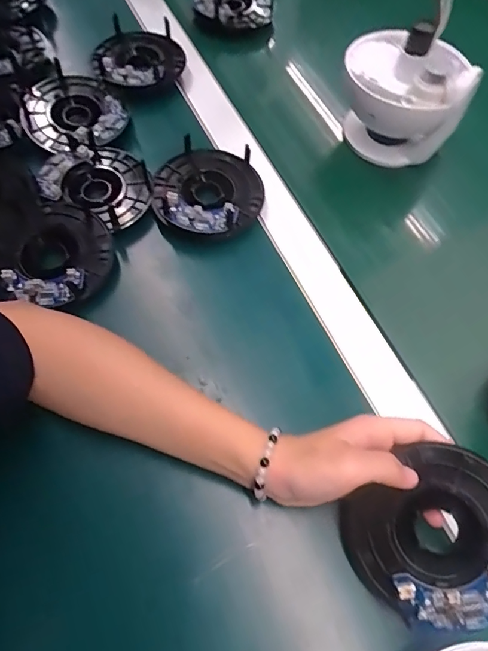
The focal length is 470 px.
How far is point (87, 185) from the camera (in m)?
0.425
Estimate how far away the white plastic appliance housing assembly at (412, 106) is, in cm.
46.2
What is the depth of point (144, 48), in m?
0.502
